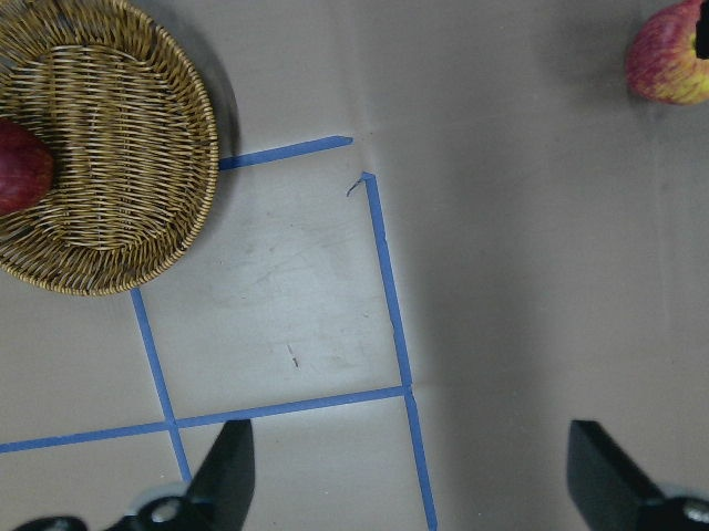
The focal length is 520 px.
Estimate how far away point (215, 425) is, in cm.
50.8
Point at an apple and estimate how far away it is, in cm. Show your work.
Position in the image: (26, 157)
Endpoints: (27, 129), (27, 207)
Size in pixels = 207 − 129 = 78 px
Real size ≈ 6.3 cm
Depth = focal length × real size ÷ size in pixels = 520 × 6.3 ÷ 78 = 42.0 cm
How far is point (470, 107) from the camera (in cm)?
43.2
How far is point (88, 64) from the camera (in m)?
0.43
